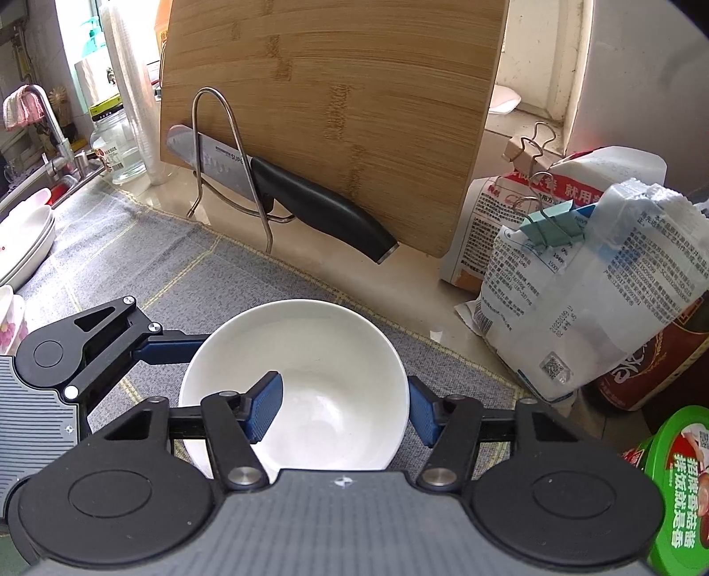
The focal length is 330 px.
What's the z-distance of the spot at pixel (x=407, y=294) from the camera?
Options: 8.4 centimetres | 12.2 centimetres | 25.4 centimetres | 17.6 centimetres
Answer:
25.4 centimetres
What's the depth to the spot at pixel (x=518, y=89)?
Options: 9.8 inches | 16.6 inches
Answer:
9.8 inches
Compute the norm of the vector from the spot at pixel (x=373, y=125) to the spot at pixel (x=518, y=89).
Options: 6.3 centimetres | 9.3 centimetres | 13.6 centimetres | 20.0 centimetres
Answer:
20.0 centimetres
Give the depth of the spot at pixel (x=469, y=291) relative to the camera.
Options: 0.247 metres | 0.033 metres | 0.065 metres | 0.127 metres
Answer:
0.247 metres
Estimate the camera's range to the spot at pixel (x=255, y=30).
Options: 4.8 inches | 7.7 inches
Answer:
7.7 inches
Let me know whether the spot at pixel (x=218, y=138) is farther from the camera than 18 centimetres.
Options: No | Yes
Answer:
Yes
